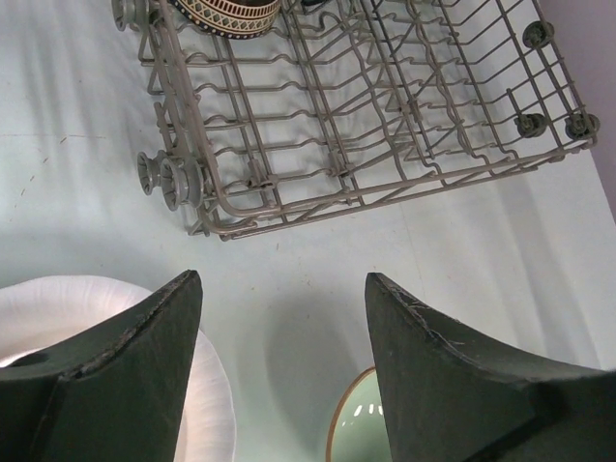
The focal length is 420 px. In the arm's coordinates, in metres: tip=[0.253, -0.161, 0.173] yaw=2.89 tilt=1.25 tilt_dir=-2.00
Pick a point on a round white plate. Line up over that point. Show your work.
Round white plate: pixel (47, 309)
Going straight down, the gripper lands at: (172, 326)
Offset right in the image: about -0.077 m
Offset up in the image: about 0.002 m
Image right, in the arm's axes = (cos(yaw), sin(yaw)) = (cos(2.89), sin(2.89)) = (-0.969, 0.249)
Image up, in the arm's axes = (-sin(yaw), cos(yaw)) = (-0.249, -0.969)
Move = offset right * image right + offset up * image up = -0.077 * (-0.969, 0.249) + 0.002 * (-0.249, -0.969) = (0.074, -0.021) m
New position = tip + move = (0.253, -0.161) + (0.074, -0.021) = (0.327, -0.182) m
Length of the move = sqrt(0.074^2 + (-0.021)^2) = 0.077 m
Lined up to begin with (within 0.02 m)? 0.077 >= 0.02, so no
